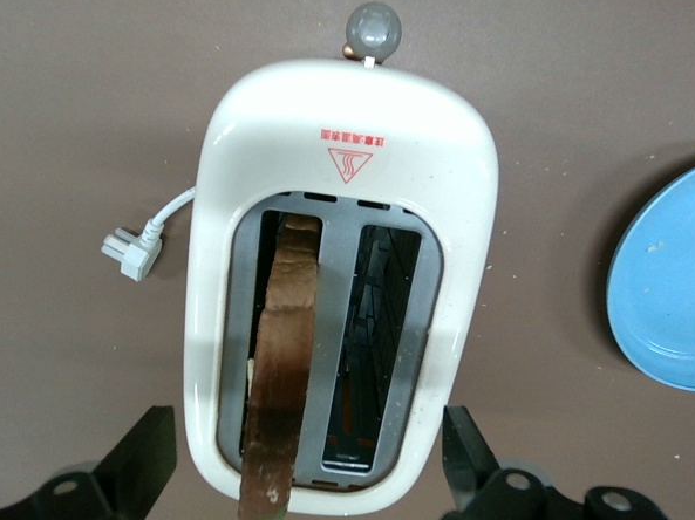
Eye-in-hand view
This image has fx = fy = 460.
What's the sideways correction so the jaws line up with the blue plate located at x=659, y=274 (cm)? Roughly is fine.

Maybe 26 cm to the right.

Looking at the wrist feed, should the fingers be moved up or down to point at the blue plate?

Move the hand up.

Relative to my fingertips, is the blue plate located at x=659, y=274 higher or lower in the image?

The blue plate located at x=659, y=274 is higher in the image.

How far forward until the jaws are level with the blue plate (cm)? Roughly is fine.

19 cm.

